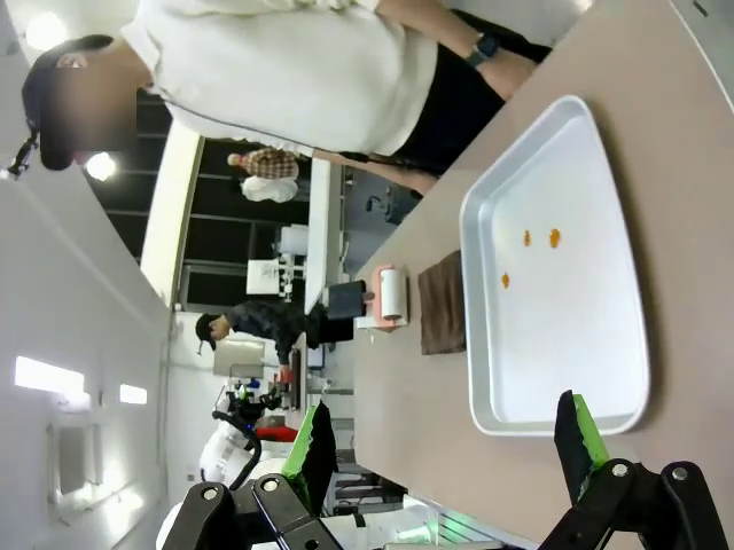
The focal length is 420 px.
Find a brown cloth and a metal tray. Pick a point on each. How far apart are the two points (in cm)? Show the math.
Brown cloth: at (439, 283), depth ≈ 71.4 cm
Metal tray: at (554, 327), depth ≈ 43.2 cm
Gap across the image ≈ 9.4 cm
Depth gap = 71.4 - 43.2 = 28.2 cm
Total distance = sqrt(gap across the image^2 + depth gap^2) = sqrt(9.4^2 + 28.2^2) = 29.7 cm
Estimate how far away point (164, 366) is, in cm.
546.2
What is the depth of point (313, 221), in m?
2.368
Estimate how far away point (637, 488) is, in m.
0.074
